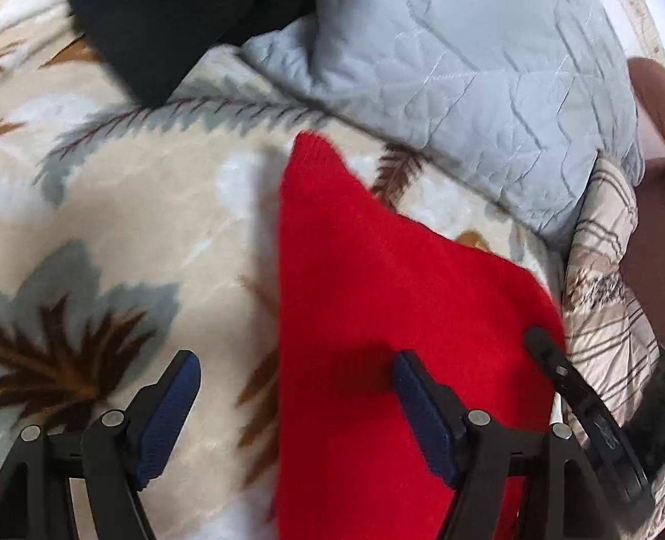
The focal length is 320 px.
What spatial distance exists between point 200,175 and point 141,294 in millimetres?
82

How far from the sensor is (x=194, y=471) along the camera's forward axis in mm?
123

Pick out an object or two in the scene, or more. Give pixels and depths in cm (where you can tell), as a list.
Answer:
- red knit garment (378, 294): 14.5 cm
- floral fleece blanket (56, 202): 12.3 cm
- black garment (169, 3)
- grey quilted pillow (455, 69): 20.9 cm

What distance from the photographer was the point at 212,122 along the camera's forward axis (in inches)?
7.55

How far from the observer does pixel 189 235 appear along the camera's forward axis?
161 mm

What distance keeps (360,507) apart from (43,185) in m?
0.24

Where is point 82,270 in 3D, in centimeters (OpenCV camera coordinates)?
(-12.8, 0.0, 12.4)

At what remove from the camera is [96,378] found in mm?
114

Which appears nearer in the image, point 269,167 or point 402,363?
point 402,363

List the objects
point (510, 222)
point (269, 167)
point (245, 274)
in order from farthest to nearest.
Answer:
1. point (510, 222)
2. point (269, 167)
3. point (245, 274)

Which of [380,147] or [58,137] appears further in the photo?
[380,147]

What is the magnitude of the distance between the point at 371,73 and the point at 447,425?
23.1 cm

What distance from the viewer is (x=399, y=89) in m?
0.22

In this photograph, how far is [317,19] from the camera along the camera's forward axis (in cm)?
21.6

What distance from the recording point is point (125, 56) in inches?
5.84

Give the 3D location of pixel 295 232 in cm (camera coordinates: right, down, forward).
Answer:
(-1.9, -1.9, 16.1)

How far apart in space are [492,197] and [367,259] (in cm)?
27.3

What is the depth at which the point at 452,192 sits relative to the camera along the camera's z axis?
31.1cm
